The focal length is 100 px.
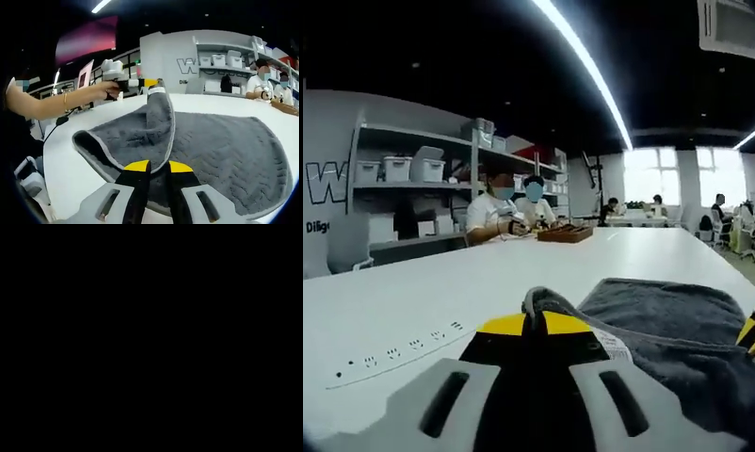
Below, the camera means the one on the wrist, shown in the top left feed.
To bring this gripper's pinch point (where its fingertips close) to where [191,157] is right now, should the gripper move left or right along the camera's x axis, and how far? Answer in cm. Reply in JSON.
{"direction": "right", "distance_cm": 4.4}

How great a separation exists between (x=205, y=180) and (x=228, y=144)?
0.100m

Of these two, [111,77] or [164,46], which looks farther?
[164,46]

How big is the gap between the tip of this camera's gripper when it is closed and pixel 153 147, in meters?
0.042

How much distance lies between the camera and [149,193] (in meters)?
0.087

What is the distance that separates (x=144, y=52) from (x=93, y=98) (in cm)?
297.9

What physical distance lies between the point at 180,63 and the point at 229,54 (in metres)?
1.426

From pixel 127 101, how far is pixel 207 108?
25.23 inches

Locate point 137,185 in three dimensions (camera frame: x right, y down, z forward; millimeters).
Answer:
(-13, 54, 62)

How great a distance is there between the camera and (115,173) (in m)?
0.114

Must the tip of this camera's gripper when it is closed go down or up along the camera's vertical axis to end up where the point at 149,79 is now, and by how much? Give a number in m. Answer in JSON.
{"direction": "up", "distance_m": 0.176}

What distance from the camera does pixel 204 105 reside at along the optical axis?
476 millimetres

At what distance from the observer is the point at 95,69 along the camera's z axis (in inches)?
185.32

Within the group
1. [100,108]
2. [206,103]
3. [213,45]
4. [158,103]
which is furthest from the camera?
[213,45]

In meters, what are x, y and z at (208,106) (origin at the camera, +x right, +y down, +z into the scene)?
(0.273, -0.050, 0.451)

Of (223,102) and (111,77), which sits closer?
(111,77)

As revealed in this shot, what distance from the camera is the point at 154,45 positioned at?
238.2cm

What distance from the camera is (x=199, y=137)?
0.621 feet

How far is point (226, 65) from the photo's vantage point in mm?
1507

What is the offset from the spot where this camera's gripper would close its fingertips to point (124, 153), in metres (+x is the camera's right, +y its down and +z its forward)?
(-0.063, 0.009, 0.029)

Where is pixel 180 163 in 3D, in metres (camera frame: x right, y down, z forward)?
(0.028, 0.053, 0.100)

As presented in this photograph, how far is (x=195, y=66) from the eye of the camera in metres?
2.273

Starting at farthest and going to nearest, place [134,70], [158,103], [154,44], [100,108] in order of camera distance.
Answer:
[134,70] → [154,44] → [100,108] → [158,103]

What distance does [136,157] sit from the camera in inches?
5.85

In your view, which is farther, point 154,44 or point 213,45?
point 154,44

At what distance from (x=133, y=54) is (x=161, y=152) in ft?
13.943

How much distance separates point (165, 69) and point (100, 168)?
9.604 feet
